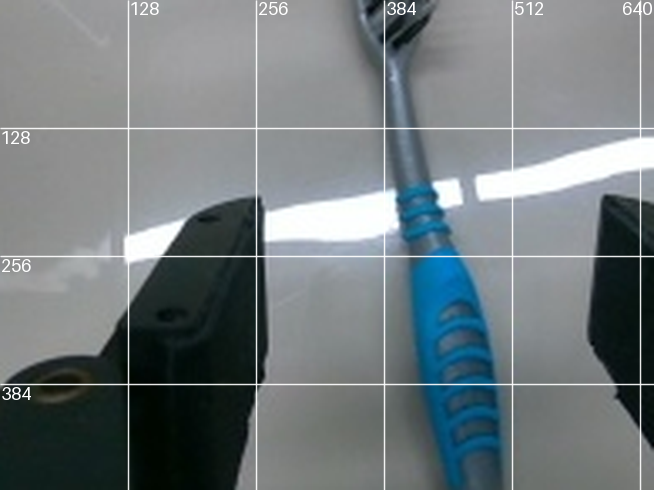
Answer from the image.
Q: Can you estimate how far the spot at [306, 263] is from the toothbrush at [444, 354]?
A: The Euclidean distance from the toothbrush at [444, 354] to the spot at [306, 263] measures 1.3 inches.
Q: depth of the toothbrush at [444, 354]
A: Looking through the camera, the toothbrush at [444, 354] is about 4.7 inches away.
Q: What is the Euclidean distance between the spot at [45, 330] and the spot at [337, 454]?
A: distance from the spot at [45, 330] to the spot at [337, 454] is roughly 2.4 inches
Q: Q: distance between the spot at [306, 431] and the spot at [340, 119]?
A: distance from the spot at [306, 431] to the spot at [340, 119] is roughly 2.3 inches
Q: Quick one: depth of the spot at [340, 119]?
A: The range from the camera to the spot at [340, 119] is 5.6 inches.
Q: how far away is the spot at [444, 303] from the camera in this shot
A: In this image, the depth of the spot at [444, 303] is roughly 4.8 inches.
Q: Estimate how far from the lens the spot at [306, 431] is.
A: The depth of the spot at [306, 431] is 5.3 inches.
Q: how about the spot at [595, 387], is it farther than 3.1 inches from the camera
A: Yes
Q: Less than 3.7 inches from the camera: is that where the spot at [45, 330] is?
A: No
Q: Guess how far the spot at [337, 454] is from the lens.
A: From the lens, the spot at [337, 454] is about 5.2 inches away.
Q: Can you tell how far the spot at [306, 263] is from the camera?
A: The spot at [306, 263] lies at roughly 5.4 inches from the camera.
